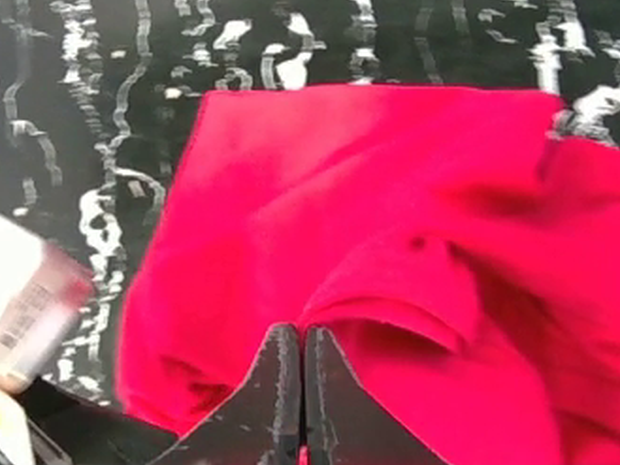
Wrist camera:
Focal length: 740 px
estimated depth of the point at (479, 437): 0.320 m.
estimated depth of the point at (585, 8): 0.393 m.
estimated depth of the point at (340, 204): 0.376 m.
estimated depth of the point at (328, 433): 0.092 m.
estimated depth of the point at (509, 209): 0.353 m.
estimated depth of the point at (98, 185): 0.482 m.
